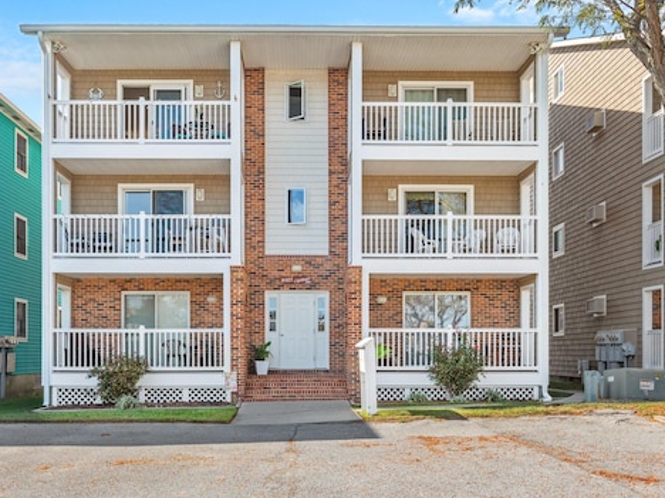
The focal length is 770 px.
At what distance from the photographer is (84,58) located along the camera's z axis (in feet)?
56.7

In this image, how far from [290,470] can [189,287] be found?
9.97m

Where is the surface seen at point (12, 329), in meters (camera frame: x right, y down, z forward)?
(-9.39, 2.37, 22.27)

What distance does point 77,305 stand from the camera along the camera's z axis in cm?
1764

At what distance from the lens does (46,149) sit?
53.0ft

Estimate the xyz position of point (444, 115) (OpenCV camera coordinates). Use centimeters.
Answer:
(253, -303, 1755)

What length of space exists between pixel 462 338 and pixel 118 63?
9.93 m

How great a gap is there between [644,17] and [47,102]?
466 inches

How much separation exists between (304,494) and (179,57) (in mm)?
12615

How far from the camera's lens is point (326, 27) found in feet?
52.2

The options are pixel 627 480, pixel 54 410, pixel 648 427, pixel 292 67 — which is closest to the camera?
pixel 627 480

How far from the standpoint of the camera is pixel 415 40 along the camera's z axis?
53.6 feet

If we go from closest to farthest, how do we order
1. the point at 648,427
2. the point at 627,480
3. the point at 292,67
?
the point at 627,480 → the point at 648,427 → the point at 292,67

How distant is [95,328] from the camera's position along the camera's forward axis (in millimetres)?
17299

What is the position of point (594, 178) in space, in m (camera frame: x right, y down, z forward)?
(7.33, -1.99, 21.81)

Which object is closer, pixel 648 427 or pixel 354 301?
pixel 648 427

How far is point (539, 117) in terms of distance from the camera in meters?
16.7

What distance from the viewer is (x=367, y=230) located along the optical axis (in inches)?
674

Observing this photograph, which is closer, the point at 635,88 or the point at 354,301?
the point at 354,301

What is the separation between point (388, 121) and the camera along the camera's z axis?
17229mm

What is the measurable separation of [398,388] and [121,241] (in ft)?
21.7

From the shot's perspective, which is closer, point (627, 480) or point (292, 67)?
point (627, 480)

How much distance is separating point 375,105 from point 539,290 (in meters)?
5.34
